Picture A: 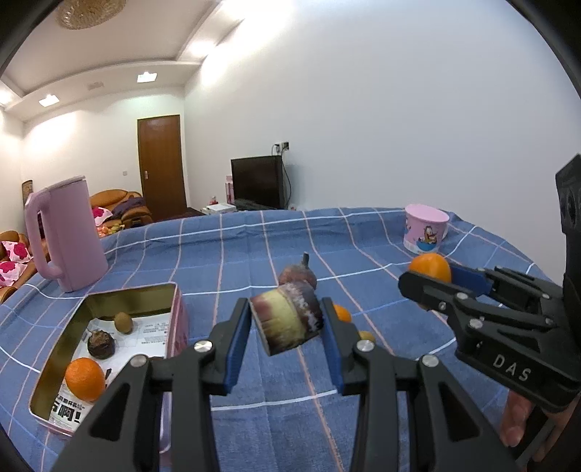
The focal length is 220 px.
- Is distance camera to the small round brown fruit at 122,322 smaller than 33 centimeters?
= yep
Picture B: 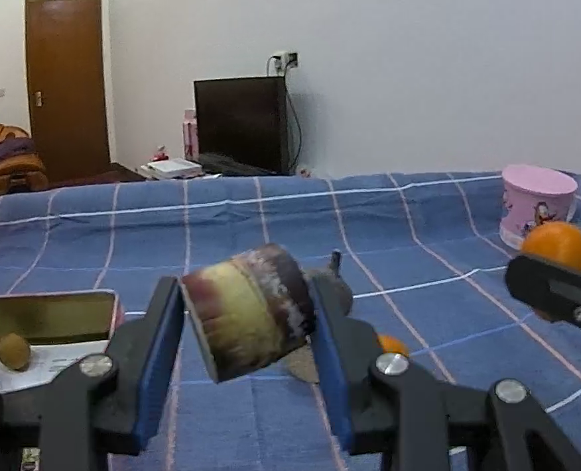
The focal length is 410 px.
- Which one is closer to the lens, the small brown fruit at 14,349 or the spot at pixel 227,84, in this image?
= small brown fruit at 14,349
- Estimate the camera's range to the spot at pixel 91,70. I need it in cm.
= 377.7
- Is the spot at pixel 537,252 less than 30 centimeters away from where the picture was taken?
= yep
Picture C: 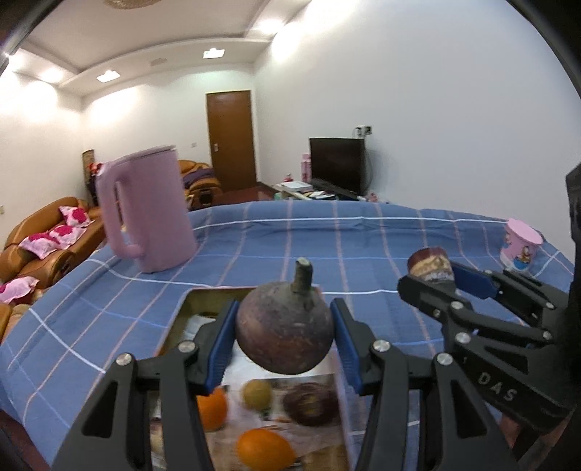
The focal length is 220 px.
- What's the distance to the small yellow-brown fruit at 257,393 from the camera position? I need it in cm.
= 14.6
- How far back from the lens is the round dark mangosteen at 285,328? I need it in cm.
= 8.8
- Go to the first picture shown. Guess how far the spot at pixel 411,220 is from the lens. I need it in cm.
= 39.2
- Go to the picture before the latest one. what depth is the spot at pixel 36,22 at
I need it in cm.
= 318.4
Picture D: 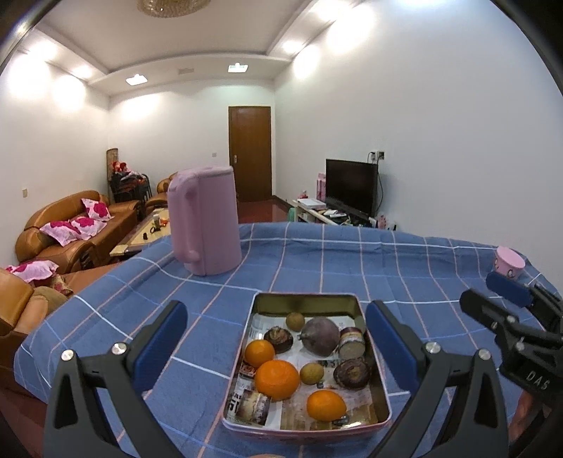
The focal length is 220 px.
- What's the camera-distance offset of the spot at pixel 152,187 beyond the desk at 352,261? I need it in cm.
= 326.4
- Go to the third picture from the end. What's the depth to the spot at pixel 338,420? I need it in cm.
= 7.7
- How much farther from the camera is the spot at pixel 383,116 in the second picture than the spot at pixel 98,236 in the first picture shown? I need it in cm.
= 105.8
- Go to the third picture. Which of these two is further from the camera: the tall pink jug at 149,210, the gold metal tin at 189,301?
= tall pink jug
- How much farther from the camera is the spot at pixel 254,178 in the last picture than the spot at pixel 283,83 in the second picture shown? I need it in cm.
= 275.7
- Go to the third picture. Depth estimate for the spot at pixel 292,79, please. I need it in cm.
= 224.1
